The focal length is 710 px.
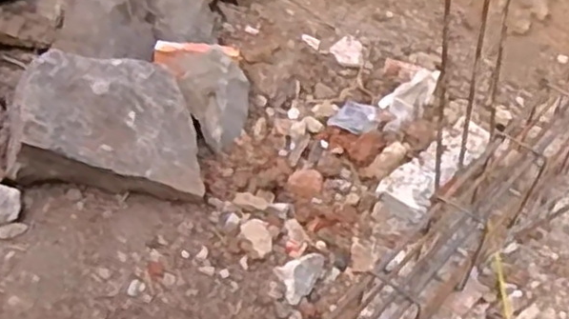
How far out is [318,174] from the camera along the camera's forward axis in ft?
4.088

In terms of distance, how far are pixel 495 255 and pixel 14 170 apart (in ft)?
2.571

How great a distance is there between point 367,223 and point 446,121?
0.279 meters

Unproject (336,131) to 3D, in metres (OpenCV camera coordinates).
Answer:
(0.095, -0.050, 1.296)

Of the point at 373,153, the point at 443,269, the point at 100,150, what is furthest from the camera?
the point at 373,153

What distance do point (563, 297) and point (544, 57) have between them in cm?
64.3

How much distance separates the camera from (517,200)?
4.037 feet

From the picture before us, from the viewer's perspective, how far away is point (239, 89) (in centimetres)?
123.9

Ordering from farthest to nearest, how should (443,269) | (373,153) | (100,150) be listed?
(373,153)
(443,269)
(100,150)

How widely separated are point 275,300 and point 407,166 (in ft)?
1.156

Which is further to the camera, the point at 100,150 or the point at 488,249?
the point at 488,249

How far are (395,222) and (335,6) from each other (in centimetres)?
48.8

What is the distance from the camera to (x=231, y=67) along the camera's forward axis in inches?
48.04

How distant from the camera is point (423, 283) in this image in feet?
3.753

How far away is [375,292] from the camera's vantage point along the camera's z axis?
1058 millimetres

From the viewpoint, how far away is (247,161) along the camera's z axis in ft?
4.033

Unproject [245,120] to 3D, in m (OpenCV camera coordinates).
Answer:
(-0.069, -0.069, 1.258)

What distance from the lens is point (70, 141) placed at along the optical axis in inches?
40.12

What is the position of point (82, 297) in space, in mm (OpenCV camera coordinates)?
(-292, 200, 1022)

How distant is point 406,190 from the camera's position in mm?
1257

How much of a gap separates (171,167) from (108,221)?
0.130 metres

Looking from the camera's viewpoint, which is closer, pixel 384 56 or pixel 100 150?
pixel 100 150

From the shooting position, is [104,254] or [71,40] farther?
[71,40]
